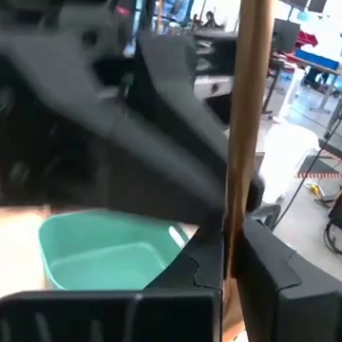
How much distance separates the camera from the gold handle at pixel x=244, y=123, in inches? Estimated at 2.7 in.
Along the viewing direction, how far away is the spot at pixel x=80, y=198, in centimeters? About 11.2 cm from the camera.
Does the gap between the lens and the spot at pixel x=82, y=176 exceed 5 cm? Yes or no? yes
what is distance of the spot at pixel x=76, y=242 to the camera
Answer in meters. Maybe 0.492 m.
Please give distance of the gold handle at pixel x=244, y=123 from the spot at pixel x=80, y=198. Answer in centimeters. Approximately 6.8 cm.
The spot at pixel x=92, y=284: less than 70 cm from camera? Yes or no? yes
